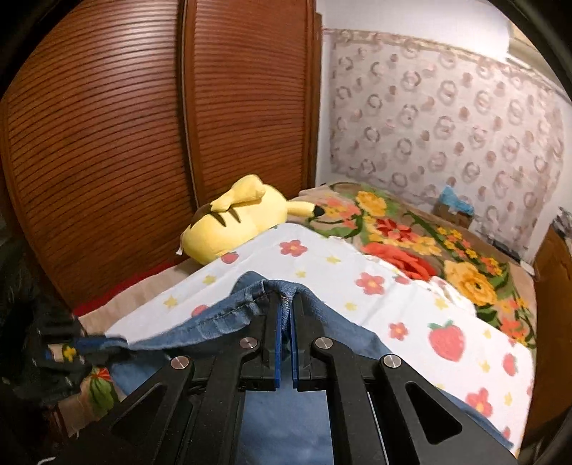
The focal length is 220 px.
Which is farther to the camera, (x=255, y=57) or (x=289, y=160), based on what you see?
(x=289, y=160)

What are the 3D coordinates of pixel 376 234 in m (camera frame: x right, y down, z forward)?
(0.349, -0.040, 0.805)

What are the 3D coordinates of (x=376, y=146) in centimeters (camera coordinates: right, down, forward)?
(71.6, -77.1, 152.7)

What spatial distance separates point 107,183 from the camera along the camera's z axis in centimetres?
52.5

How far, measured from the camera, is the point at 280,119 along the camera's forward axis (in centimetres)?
100.5

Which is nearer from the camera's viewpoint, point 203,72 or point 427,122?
point 203,72

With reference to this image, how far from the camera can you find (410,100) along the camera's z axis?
1160 millimetres

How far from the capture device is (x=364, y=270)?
329 millimetres

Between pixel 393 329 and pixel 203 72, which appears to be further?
pixel 203 72

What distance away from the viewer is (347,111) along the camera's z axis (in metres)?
1.536

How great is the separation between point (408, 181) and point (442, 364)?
5.350 feet

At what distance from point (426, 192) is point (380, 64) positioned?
105.2 centimetres

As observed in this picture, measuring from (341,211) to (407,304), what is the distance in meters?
0.685

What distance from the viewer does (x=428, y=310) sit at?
10.23 inches

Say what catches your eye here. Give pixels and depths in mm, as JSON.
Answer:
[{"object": "white sheet", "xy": [358, 264], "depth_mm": 340}, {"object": "bright floral blanket", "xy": [428, 246], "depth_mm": 755}]

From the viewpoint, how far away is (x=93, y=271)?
569mm

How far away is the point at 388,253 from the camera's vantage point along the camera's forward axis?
28.16 inches

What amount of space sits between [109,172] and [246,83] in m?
0.643
